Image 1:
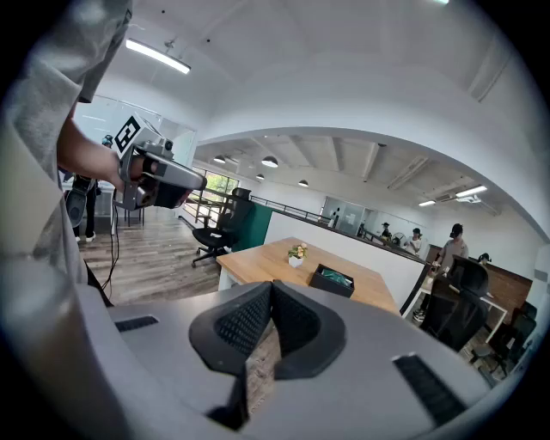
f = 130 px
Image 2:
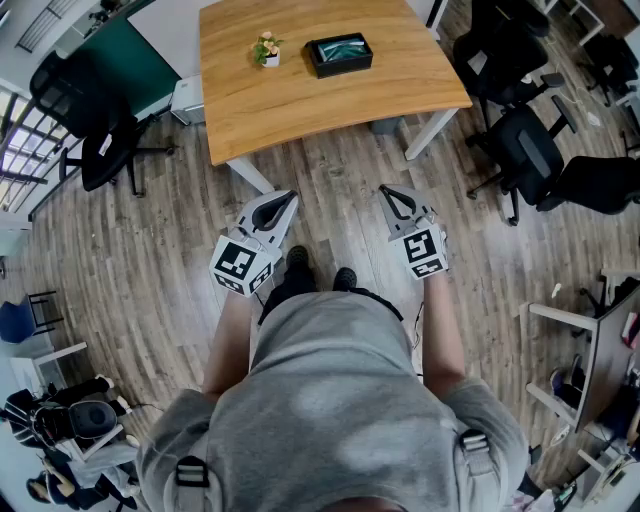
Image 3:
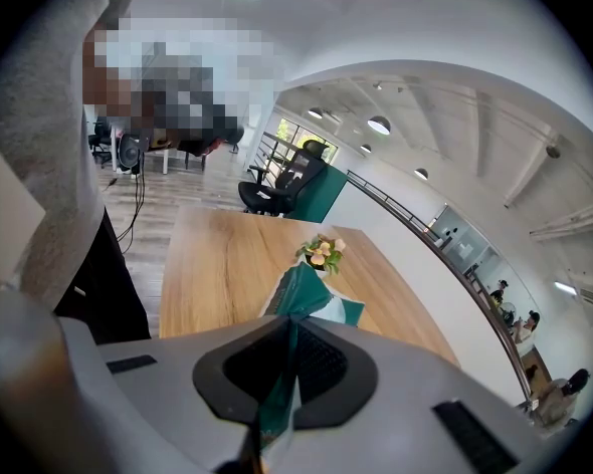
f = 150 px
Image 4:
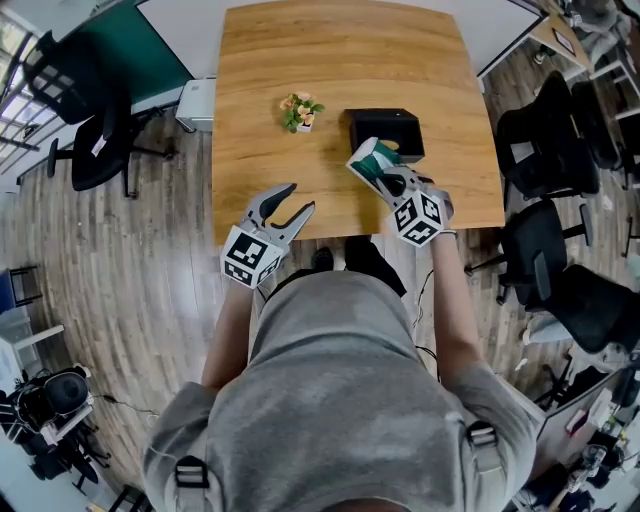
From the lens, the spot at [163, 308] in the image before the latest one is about 0.2 m away.
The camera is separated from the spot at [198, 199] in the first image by 3.0 m.
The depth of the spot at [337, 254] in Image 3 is 0.4 m.
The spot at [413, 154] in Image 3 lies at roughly 4.4 m from the camera.
